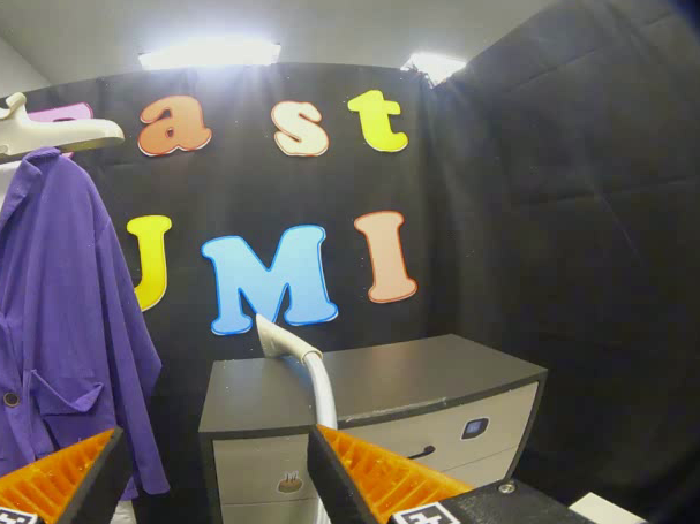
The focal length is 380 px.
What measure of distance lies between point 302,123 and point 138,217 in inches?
23.65

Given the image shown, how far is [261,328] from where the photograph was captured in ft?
2.31

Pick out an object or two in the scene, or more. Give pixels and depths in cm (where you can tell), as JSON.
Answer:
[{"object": "purple jacket", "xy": [34, 327], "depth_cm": 33.7}, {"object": "grey cabinet", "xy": [391, 396], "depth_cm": 47.6}, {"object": "pale hanger", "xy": [22, 137]}]

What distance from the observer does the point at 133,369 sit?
0.41m

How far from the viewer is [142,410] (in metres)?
0.41

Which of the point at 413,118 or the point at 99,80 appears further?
the point at 413,118

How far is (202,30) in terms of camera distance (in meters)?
2.17

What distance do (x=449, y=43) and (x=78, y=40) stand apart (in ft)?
9.80

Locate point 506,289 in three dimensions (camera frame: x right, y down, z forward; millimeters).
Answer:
(479, 86, 1064)

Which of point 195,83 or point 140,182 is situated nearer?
point 140,182

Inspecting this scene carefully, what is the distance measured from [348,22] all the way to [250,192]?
2329mm

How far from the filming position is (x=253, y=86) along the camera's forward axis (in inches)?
42.50

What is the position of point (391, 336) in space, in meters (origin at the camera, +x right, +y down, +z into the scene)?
(0.132, 0.248, 1.106)

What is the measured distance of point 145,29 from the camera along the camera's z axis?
6.421ft

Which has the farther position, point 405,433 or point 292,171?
point 292,171

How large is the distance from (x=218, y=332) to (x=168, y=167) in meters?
0.55

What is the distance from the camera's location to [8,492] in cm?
5.4

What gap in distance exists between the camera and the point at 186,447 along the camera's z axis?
32.77 inches
